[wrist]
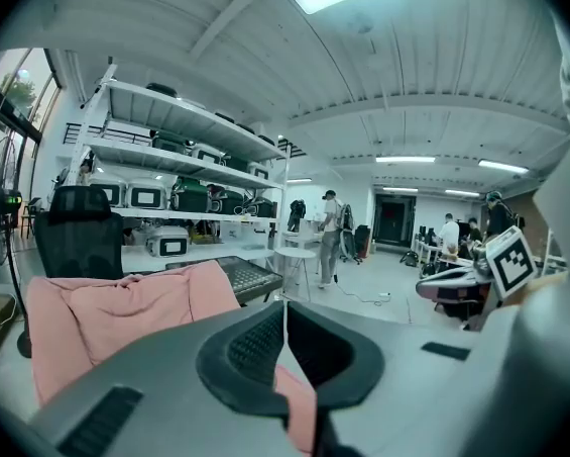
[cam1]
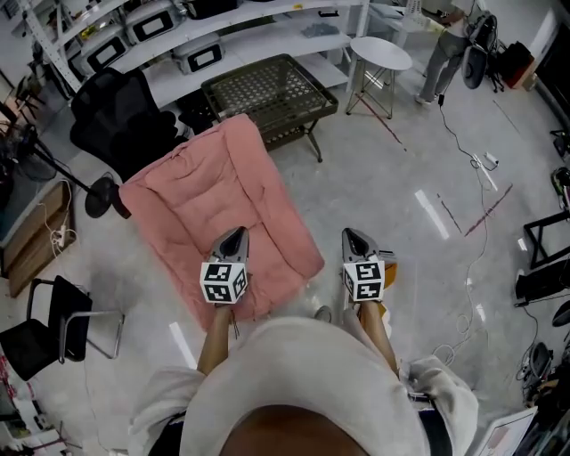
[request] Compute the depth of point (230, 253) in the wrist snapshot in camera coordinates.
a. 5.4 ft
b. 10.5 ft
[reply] a.
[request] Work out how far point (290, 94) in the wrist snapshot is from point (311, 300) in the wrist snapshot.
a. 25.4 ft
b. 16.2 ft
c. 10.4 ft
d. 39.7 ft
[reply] c.
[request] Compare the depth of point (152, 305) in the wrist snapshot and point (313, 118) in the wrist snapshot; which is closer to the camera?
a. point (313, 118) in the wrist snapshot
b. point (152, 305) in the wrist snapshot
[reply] b.
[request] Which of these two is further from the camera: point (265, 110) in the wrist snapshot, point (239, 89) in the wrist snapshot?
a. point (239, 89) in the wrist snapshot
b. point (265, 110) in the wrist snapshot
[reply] b.
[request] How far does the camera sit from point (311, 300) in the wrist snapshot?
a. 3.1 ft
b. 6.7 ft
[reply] b.
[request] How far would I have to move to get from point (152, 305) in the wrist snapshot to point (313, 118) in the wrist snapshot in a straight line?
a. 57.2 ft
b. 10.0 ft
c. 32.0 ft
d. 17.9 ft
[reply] b.
